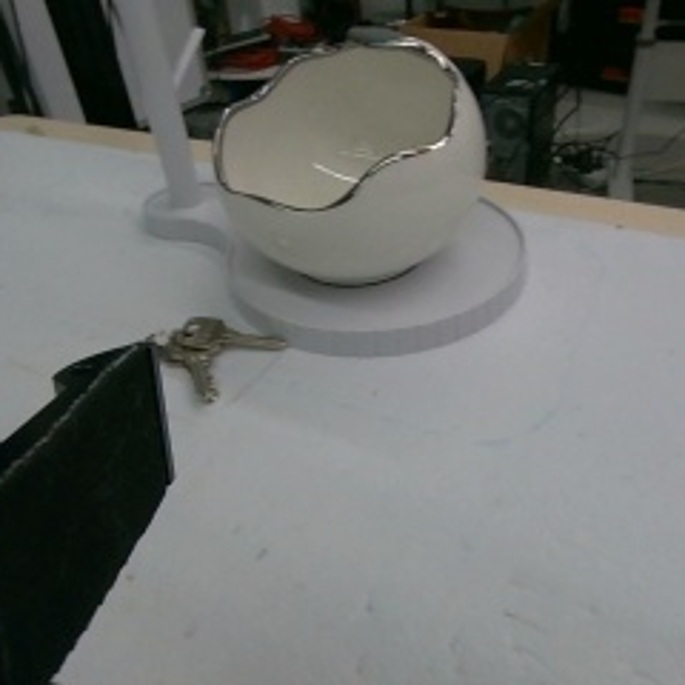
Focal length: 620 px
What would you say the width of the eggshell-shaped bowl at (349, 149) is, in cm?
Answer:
12.4 cm
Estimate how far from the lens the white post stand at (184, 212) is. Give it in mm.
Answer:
397 mm
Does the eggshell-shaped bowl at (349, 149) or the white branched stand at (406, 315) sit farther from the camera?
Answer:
the eggshell-shaped bowl
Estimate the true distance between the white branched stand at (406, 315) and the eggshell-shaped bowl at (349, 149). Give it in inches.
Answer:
4.6 in
